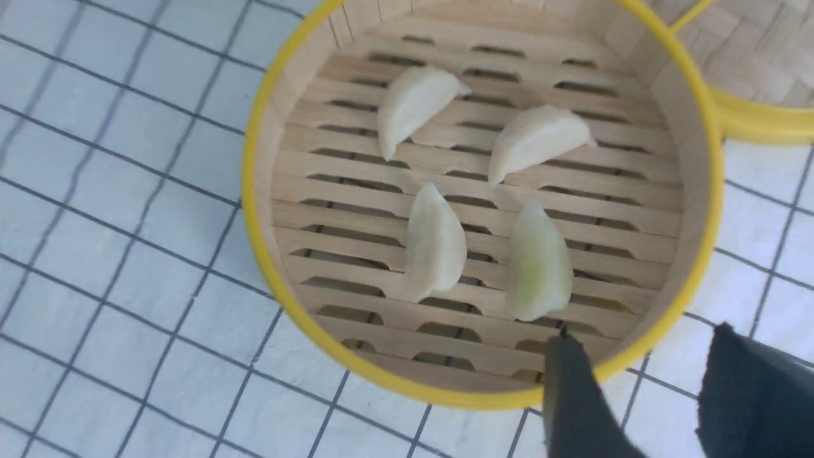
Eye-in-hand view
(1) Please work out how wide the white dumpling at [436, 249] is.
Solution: 0.029 metres
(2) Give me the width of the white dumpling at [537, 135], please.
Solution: 0.028 metres
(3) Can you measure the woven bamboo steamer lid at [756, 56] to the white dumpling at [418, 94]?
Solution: 0.184 metres
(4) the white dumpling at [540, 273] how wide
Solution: 0.030 metres
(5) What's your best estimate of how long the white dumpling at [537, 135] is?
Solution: 0.048 metres
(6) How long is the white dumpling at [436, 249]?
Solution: 0.050 metres
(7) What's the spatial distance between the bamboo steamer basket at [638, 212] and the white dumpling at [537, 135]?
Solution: 0.063 metres
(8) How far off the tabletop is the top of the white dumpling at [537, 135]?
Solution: 0.044 metres
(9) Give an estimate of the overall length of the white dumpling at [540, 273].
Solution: 0.057 metres
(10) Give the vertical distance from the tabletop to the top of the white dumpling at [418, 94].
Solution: 0.046 metres
